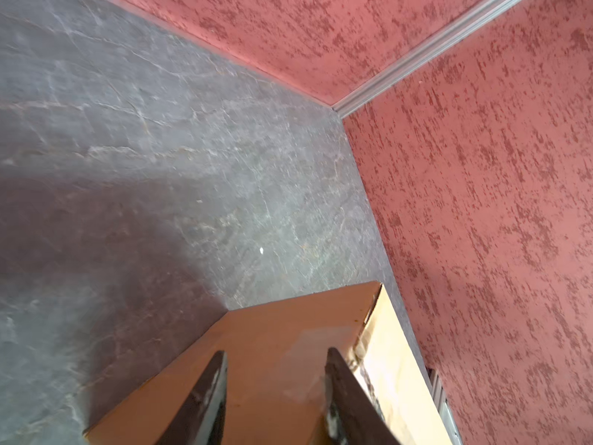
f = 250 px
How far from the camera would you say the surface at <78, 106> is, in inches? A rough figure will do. Estimated at 8 inches.
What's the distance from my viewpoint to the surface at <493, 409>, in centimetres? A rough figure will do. Looks like 65 centimetres.
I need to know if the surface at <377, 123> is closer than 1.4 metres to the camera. yes
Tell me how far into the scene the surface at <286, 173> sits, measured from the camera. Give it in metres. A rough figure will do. I'd estimate 0.42 metres.
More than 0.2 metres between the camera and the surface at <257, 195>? yes
